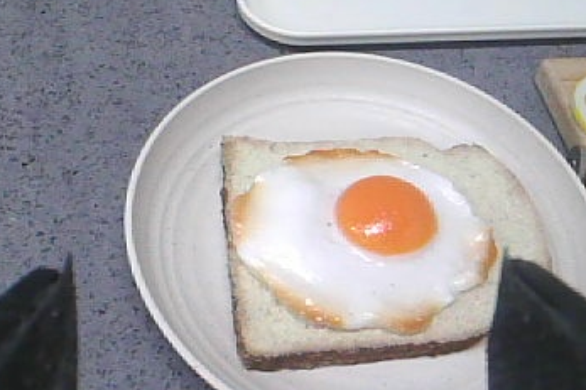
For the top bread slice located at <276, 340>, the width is 13.3 centimetres.
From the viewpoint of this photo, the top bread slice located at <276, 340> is 30.6 centimetres away.
